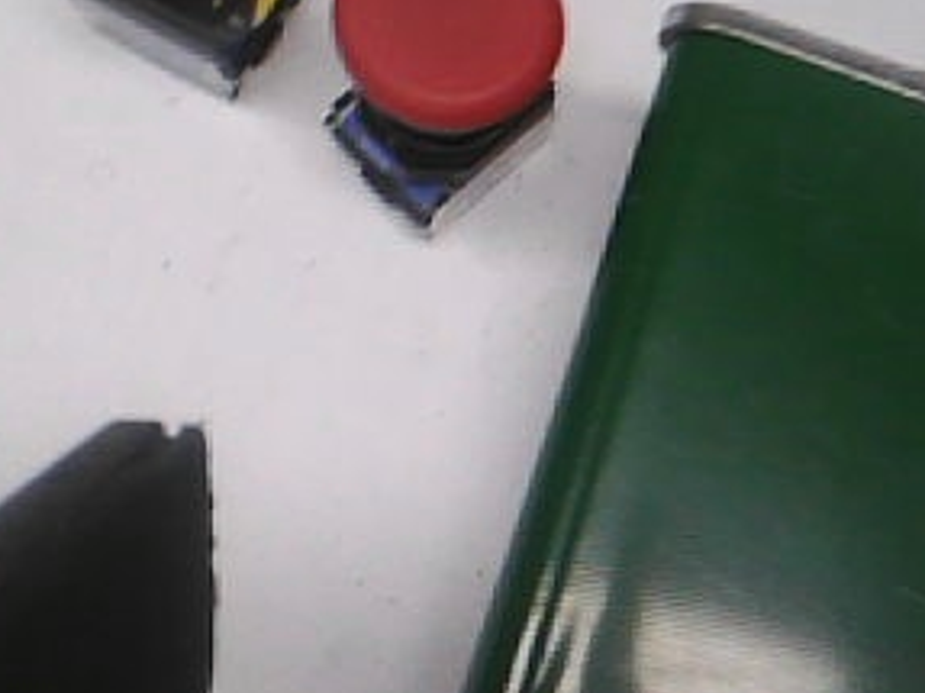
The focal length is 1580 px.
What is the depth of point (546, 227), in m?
0.327
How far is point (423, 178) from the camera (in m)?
0.300
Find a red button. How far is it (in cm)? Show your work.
Location: (449, 24)
Edge pixels: (336, 22), (562, 22)
Span in pixels = 562 - 336 = 226 px
Real span ~ 3.7 cm
Depth = focal length * real span / span in pixels = 1580 * 3.7 / 226 = 25.9 cm
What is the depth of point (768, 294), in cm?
25.9
